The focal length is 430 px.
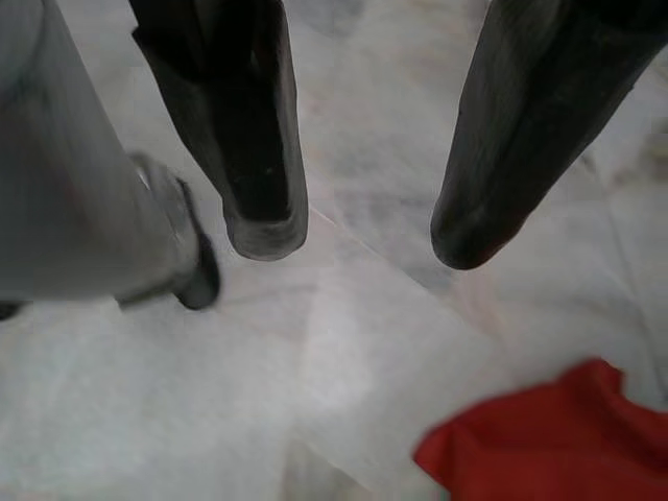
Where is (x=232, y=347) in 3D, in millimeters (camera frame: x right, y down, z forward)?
(-149, 138, 598)

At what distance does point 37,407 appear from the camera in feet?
1.838

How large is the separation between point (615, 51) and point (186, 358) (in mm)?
600

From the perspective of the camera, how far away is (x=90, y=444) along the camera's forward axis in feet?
1.797

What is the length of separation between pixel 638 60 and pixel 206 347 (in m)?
0.594

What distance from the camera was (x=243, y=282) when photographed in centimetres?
62.4

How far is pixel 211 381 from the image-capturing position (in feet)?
1.906

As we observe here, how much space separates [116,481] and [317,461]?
257 mm

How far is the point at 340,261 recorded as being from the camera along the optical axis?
0.641m

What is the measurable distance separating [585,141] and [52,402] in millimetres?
682

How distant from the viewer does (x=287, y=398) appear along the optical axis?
0.590m

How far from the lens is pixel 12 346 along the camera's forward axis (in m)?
0.576

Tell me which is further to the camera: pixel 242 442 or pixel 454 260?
pixel 242 442

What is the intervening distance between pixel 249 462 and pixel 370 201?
1.346 feet

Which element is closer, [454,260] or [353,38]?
[454,260]

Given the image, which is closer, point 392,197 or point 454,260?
point 454,260

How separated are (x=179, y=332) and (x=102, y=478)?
0.200 m

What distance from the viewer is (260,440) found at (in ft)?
1.868

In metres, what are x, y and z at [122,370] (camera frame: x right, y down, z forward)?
(-0.290, 0.163, 0.569)

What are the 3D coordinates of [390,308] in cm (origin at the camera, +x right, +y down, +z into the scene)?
(7.9, 8.8, 63.2)

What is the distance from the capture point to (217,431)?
56.6 cm
